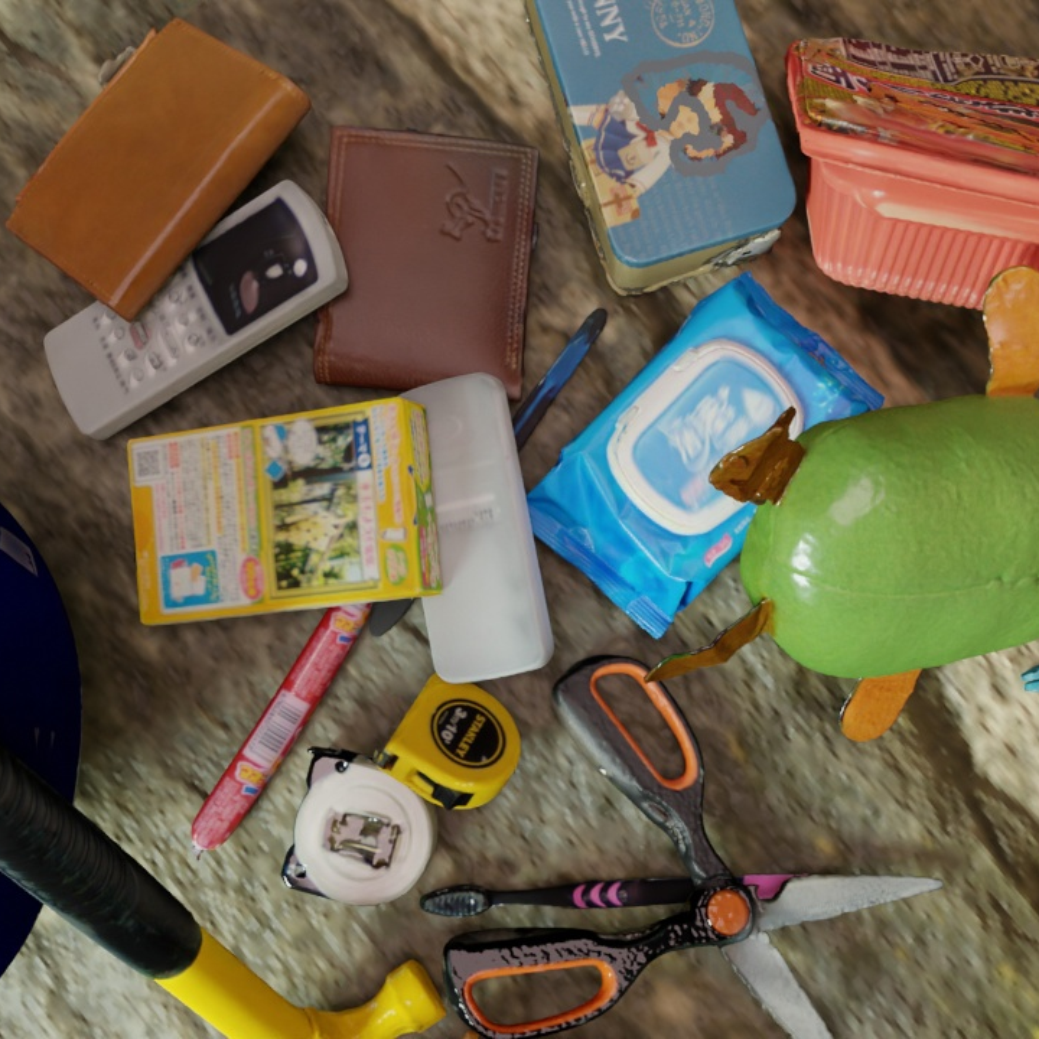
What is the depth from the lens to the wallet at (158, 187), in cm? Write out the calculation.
Opposite edges: (241, 52), (63, 272)
Physical size across the line of sight ≈ 13.2 cm
Size in pixels = √((241 − 63)² + (272 − 52)²) = 283 px
Focal length ≈ 1320 px
Distance = focal length × physical size / size in pixels = 1320 × 13.2 / 283 = 61.6 cm
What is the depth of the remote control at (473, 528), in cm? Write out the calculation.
Opposite edges: (441, 379), (498, 678)
Physical size across the line of sight ≈ 13.6 cm
Size in pixels = √((498 − 441)² + (678 − 379)²) = 304 px
Distance = focal length × physical size / size in pixels = 1320 × 13.6 / 304 = 59.1 cm
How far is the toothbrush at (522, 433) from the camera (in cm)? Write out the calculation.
Opposite edges: (607, 313), (372, 633)
Physical size across the line of sight ≈ 18.7 cm
Size in pixels = √((607 − 372)² + (633 − 313)²) = 397 px
Distance = focal length × physical size / size in pixels = 1320 × 18.7 / 397 = 62.2 cm
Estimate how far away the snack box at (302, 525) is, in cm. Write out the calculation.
Opposite edges: (132, 527), (433, 495)
Physical size across the line of sight ≈ 13.6 cm
Size in pixels = √((433 − 132)² + (527 − 495)²) = 303 px
Distance = focal length × physical size / size in pixels = 1320 × 13.6 / 303 = 59.2 cm
